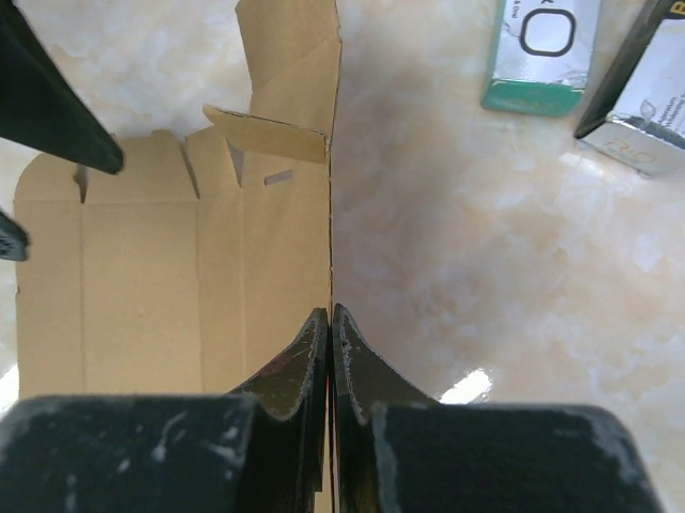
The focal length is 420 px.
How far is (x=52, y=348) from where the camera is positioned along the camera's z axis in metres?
0.29

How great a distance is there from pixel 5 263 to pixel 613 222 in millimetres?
418

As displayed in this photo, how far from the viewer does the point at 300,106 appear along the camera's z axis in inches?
8.01

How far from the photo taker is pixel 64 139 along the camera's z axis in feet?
0.69

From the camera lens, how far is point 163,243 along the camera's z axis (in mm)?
277

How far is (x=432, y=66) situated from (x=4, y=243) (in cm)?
23.9

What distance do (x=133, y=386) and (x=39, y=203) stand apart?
0.14m

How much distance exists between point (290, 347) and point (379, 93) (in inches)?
8.21

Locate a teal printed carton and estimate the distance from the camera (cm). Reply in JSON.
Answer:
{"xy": [541, 53], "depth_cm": 21.0}

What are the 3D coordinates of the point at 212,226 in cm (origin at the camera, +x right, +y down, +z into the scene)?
(-8.3, -2.2, 26.9)

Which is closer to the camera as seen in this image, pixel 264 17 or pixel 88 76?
pixel 264 17

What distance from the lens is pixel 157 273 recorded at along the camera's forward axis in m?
0.28

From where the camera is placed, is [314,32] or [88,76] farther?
[88,76]

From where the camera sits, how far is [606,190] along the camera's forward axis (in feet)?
0.79

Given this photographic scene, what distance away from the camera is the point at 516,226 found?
250 mm

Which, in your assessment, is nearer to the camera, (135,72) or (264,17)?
(264,17)

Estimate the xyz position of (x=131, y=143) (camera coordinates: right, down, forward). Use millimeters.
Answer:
(-145, -80, 285)

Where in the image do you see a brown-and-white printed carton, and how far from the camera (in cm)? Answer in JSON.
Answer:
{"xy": [643, 107], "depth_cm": 20.1}

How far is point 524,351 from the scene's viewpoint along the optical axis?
0.25 meters
